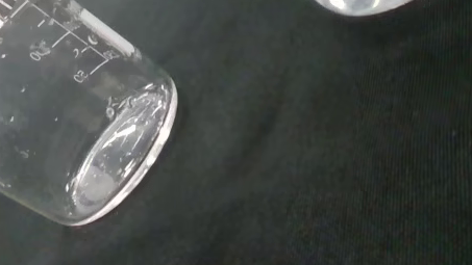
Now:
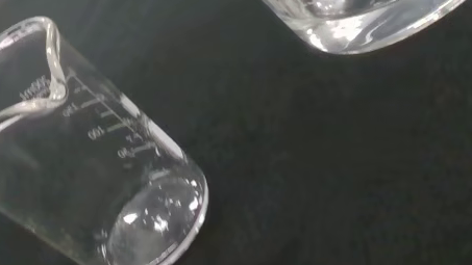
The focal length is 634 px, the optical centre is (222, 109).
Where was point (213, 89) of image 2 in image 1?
[190, 0]
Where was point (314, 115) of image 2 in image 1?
out of view
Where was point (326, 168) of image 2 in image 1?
[307, 22]
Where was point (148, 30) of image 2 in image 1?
out of view
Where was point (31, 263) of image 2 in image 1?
[7, 233]
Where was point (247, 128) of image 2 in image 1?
[222, 20]
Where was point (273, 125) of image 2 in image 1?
[250, 5]
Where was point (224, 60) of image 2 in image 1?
out of view
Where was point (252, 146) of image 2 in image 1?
[227, 34]
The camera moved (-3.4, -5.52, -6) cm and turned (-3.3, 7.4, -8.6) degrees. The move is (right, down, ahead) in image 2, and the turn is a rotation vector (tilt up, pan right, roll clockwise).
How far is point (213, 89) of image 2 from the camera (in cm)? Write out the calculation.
In image 1: (190, 0)
Lens distortion: small
Corrected for the turn = (190, 0) rotated by (3.3, -7.4, 8.6) degrees = (126, -50)
Disparity in y = -50 − 89 = -139 px
Pixels from centre = -50 − 109 = -159 px
Depth = (focal length × move down − pixels from centre × move ahead) / disparity = (634 × (-5.52) − (-159) × (-6)) / (-139) = (-3499.68 − 954) / (-139) = -4453.68 / (-139) = 32.0 cm
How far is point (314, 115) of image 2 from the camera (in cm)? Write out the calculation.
In image 1: out of view, so can't triangulate
Depth ≈ 26.3 cm
